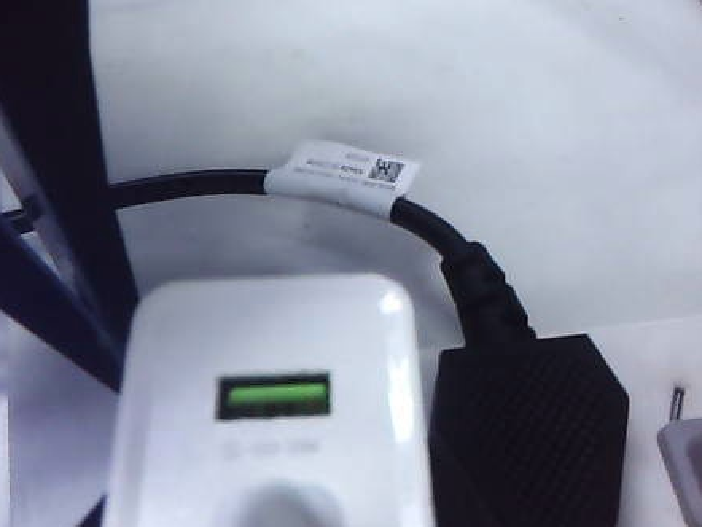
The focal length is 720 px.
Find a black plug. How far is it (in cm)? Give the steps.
Location: (530, 411)
Edge pixels: (434, 399), (626, 412)
Size in the image = sqrt((626 - 434)^2 + (412 - 399)^2) = 192 px
True size: about 3.5 cm
Distance from the camera = focal length * true size / size in the image = 720 * 3.5 / 192 = 13.1 cm
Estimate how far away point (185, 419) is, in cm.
9.3
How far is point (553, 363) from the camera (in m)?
0.14
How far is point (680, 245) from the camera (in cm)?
19.9
